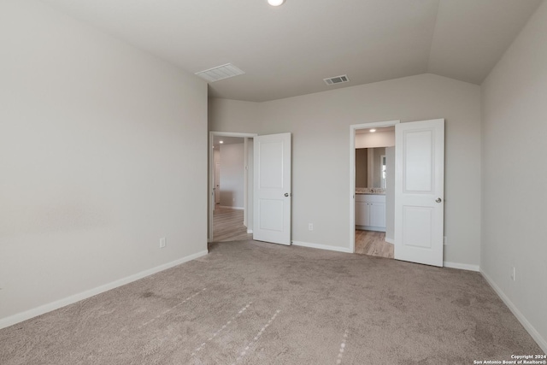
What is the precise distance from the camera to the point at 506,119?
8.06 ft

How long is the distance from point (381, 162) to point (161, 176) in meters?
5.62

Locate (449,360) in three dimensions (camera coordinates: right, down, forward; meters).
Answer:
(1.14, 1.15, 1.65)

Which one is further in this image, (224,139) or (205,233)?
(224,139)

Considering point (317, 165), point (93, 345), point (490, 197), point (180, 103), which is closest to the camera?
point (93, 345)

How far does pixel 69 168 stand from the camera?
2389 millimetres

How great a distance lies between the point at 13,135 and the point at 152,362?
6.74 ft

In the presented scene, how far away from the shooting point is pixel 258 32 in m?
2.65

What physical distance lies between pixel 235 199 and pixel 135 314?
7858 millimetres

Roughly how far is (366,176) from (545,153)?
5.24 meters

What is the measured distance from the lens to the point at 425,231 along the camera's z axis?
3.53 metres

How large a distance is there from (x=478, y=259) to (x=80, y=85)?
5025mm

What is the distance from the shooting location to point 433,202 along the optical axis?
3457 millimetres

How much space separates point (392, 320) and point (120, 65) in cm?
370

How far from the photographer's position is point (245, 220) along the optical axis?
6.21 metres

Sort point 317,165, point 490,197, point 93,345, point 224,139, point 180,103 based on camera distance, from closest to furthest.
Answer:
point 93,345 < point 490,197 < point 180,103 < point 317,165 < point 224,139

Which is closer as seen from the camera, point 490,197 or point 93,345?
point 93,345

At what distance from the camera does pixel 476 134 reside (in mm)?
3316

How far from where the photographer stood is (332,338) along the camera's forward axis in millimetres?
1873

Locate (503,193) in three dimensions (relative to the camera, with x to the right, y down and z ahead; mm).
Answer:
(2281, 110, 2512)

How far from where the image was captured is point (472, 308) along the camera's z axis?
2.33 meters

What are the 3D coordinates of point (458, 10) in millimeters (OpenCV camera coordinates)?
(1550, -1439, 2125)

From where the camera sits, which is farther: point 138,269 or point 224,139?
point 224,139
